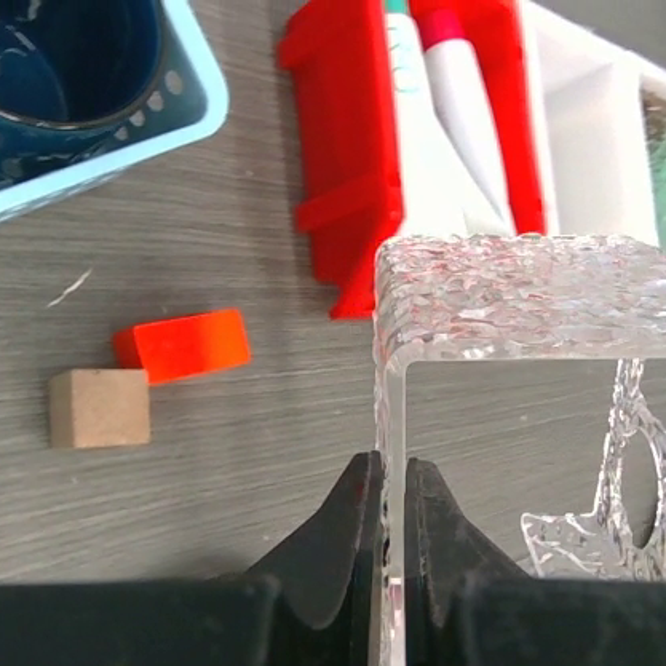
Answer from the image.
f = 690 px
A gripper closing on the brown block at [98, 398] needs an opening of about 3.7 centimetres.
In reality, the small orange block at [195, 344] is 2.4 centimetres wide.
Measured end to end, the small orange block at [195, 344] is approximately 5.6 centimetres.
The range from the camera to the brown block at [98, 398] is 26.6 centimetres.
